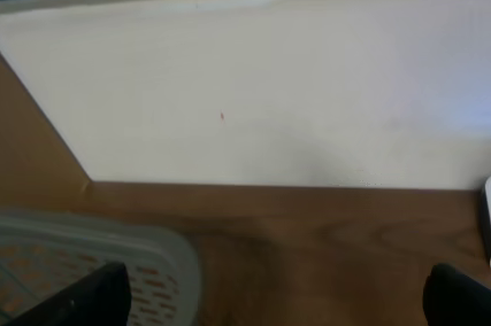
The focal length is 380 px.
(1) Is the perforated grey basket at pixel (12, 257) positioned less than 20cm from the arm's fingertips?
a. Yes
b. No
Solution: b.
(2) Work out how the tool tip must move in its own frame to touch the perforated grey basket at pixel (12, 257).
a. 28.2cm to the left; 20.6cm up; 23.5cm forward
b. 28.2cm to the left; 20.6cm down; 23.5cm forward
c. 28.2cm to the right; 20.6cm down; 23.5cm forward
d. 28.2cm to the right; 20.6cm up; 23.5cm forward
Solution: b.
